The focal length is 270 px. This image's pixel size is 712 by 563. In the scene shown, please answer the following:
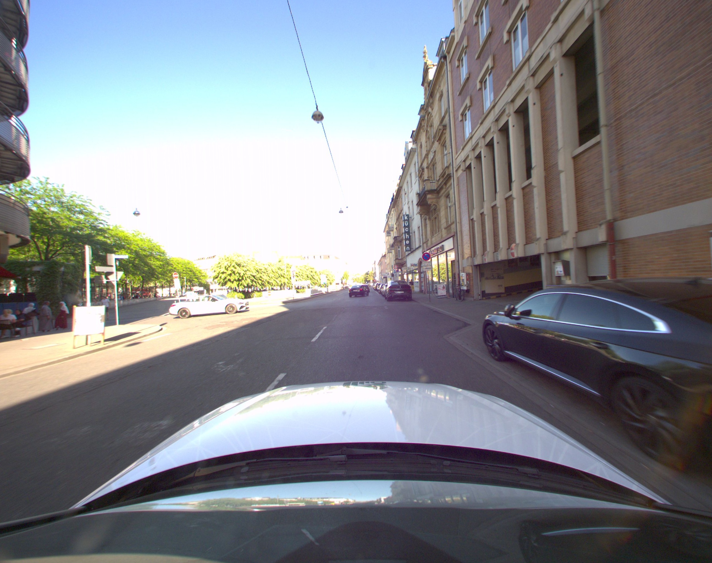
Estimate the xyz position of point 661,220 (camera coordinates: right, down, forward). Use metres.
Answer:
(6.44, -1.25, 5.70)

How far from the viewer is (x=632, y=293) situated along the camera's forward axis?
264cm

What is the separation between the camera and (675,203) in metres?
5.44

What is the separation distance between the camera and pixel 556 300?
11.5 feet

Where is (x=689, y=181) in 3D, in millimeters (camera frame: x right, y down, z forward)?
(6385, -1885, 5173)

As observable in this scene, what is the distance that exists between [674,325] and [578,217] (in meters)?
7.59

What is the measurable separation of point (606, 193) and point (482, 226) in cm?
802

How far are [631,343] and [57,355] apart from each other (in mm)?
12043

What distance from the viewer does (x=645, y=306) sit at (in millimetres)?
2355

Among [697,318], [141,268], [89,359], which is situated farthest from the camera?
[141,268]

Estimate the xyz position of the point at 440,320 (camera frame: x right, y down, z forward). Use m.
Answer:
(3.01, 1.51, 10.10)

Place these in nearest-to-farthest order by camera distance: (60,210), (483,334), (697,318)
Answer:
1. (697,318)
2. (483,334)
3. (60,210)

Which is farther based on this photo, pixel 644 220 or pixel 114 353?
pixel 114 353

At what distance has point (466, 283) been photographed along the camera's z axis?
1645 centimetres

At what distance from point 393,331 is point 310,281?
5534 cm

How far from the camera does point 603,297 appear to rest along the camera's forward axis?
2811 millimetres

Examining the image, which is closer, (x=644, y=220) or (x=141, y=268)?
(x=644, y=220)

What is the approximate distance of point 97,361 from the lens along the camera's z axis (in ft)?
22.6

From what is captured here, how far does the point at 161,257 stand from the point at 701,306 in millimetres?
67144

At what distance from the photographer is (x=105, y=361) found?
268 inches

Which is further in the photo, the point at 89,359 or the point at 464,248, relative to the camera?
the point at 464,248

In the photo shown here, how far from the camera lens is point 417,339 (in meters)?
7.11

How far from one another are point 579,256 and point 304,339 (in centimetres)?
860
